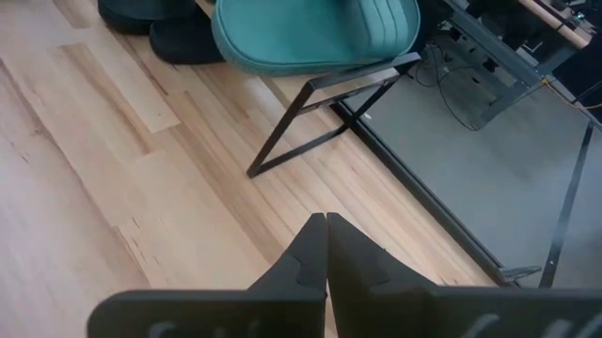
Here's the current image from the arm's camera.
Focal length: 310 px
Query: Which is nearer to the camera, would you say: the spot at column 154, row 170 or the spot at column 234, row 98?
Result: spot at column 154, row 170
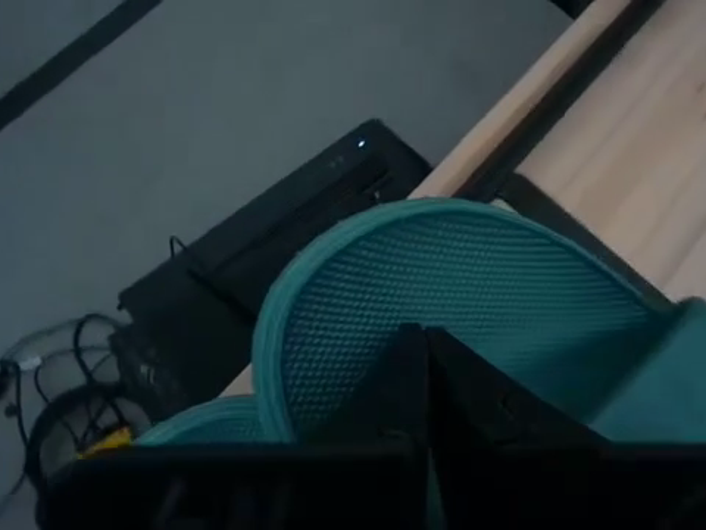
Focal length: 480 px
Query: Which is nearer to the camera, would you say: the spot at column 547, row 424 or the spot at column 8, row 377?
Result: spot at column 547, row 424
